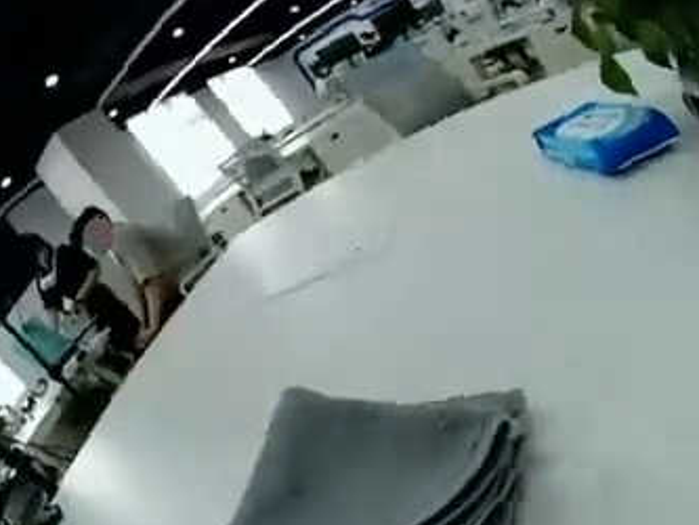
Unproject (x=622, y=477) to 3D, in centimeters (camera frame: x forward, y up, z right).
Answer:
(16.1, -9.3, 13.0)

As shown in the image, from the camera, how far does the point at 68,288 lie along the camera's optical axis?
2.25 metres

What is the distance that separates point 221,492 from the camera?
343 mm

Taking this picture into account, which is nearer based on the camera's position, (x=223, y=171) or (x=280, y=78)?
(x=223, y=171)

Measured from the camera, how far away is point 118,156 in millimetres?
4063

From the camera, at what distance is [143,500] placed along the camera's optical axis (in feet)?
1.37

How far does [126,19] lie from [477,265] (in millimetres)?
4231

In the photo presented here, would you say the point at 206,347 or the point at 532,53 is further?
the point at 532,53

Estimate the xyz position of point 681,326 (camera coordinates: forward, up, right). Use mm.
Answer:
(207, -25, 196)

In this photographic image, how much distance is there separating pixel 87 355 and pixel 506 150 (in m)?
2.19

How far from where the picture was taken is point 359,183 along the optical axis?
98.1 centimetres

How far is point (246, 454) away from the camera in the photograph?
0.37m

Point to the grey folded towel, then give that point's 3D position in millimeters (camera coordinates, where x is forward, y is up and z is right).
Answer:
(380,481), at (196, -106, 16)

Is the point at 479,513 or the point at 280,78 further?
the point at 280,78

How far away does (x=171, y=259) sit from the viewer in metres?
2.15

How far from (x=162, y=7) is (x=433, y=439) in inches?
181.61

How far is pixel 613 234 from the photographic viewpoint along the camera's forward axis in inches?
12.56

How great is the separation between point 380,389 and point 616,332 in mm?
181
